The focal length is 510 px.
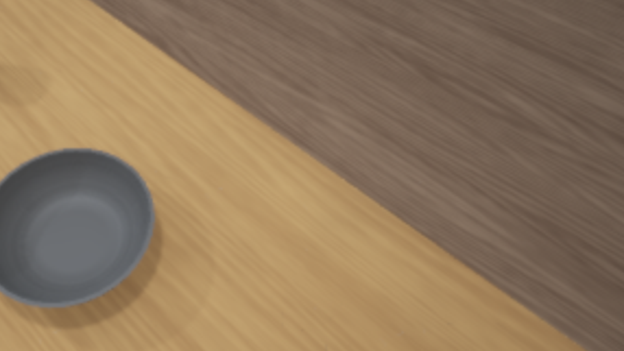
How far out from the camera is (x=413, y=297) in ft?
1.223

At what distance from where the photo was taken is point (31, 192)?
1.130ft

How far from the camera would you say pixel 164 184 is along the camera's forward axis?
38.7cm

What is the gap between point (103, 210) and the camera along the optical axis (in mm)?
360

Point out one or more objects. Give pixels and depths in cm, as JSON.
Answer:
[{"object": "bowl", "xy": [64, 227], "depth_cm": 34.6}]

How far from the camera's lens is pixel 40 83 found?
422mm

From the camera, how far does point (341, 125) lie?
1338 mm
